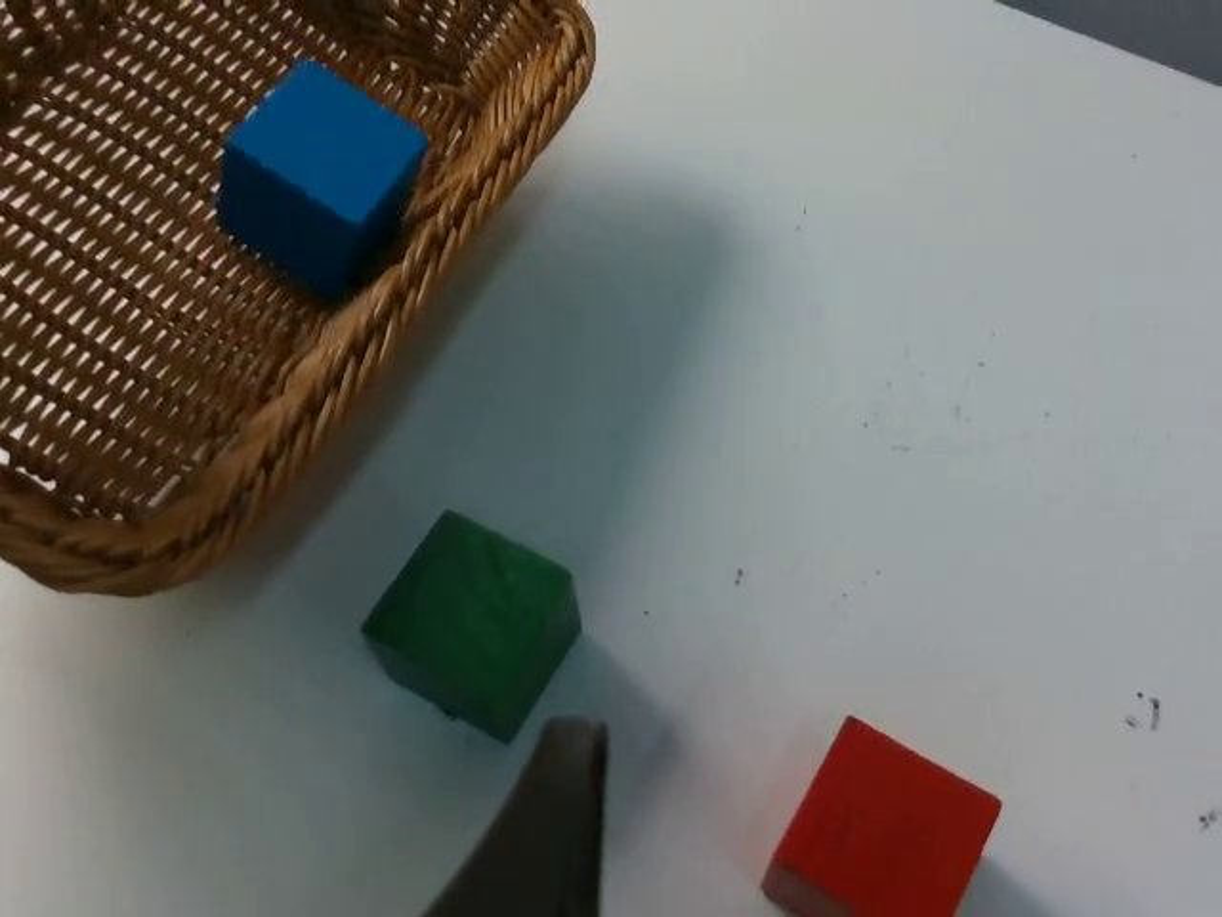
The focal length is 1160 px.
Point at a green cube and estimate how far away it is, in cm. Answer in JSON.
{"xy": [472, 621], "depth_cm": 36.1}
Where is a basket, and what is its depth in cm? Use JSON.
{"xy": [440, 211], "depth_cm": 41.0}
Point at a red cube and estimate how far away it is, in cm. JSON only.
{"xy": [884, 828], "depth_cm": 32.8}
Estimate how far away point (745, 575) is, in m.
0.421
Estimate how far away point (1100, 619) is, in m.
0.410
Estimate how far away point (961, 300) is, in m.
0.476
